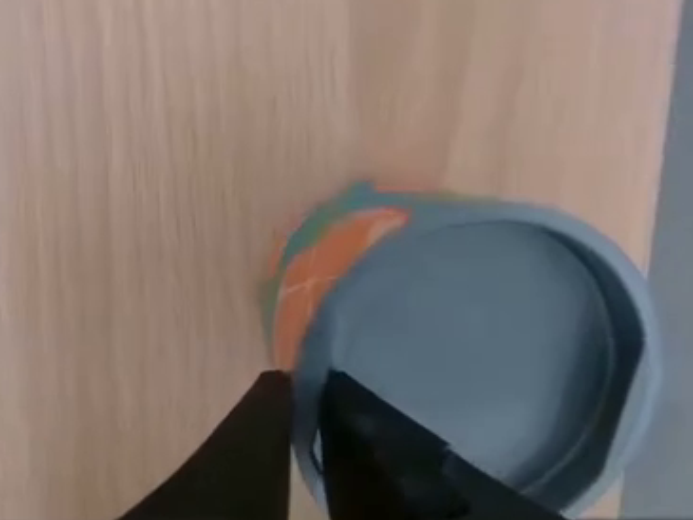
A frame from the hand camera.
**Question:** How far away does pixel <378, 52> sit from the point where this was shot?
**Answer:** Approx. 14.9 cm

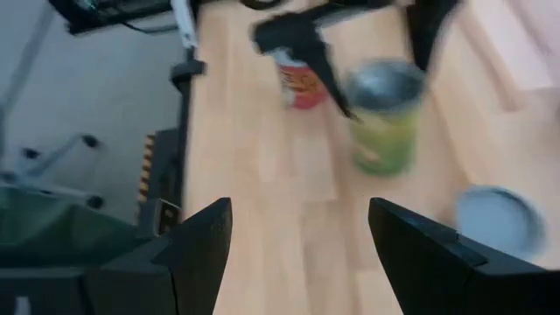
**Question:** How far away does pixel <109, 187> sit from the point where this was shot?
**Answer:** Approx. 145.5 cm

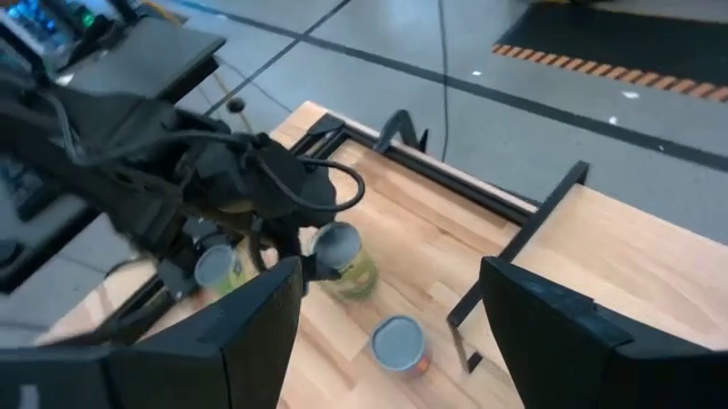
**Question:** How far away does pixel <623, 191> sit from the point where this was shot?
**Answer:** Approx. 139.2 cm

